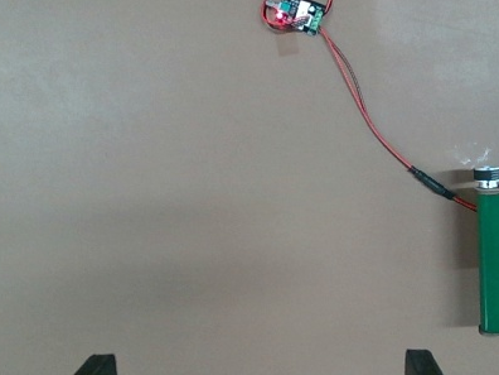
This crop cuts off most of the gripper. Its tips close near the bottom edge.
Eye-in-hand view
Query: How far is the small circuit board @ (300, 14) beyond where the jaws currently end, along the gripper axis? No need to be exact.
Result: Something like 0.39 meters.
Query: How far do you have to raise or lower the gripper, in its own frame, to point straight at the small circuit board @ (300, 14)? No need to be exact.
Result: Move 0.21 meters up.
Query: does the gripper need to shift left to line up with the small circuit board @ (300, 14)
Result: no
